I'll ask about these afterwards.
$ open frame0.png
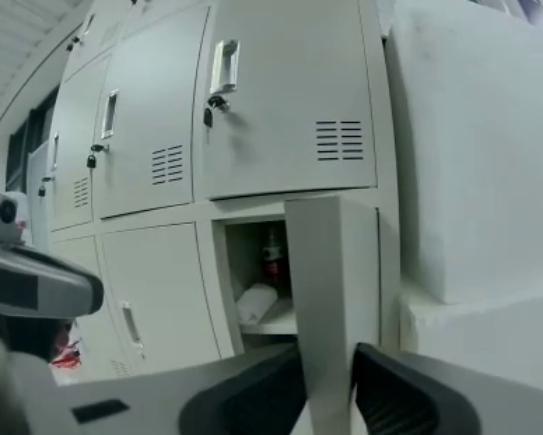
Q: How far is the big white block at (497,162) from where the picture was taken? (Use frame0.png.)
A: around 0.178 meters
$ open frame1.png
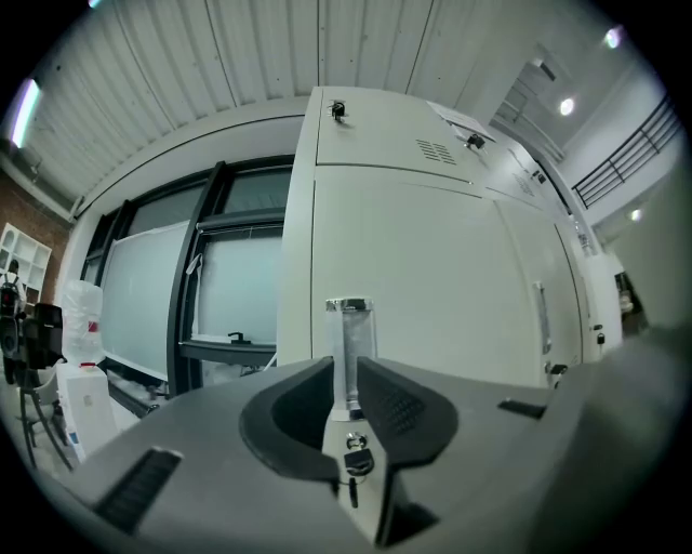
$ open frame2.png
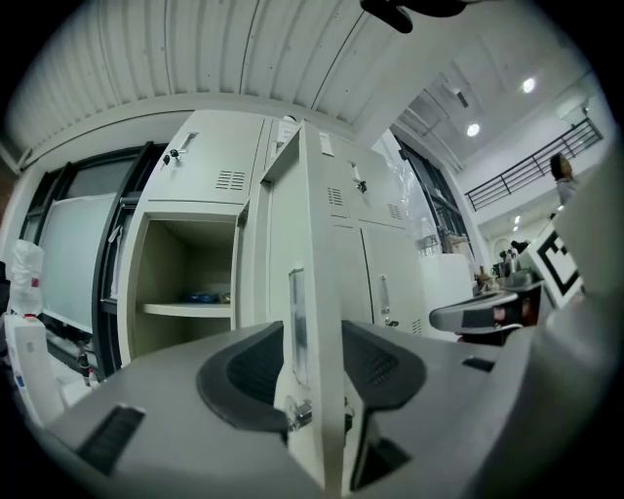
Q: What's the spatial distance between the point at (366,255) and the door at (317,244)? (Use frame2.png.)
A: around 0.343 meters
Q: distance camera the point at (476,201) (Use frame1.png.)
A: around 0.199 meters
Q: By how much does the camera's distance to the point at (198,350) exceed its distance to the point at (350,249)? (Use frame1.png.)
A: around 0.558 meters
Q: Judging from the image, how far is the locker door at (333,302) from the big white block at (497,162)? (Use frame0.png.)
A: around 0.306 meters
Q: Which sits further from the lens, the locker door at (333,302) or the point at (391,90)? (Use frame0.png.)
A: the point at (391,90)
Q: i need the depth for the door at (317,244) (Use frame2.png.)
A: around 0.107 meters
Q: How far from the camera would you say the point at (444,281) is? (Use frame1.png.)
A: around 0.157 meters
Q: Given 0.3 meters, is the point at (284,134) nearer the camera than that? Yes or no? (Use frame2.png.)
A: no
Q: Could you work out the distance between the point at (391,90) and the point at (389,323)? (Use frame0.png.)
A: around 0.416 meters
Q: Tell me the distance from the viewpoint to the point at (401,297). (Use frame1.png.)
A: around 0.150 meters
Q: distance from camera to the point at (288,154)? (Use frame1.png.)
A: around 1.207 meters
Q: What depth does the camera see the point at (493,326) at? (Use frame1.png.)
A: around 0.145 meters
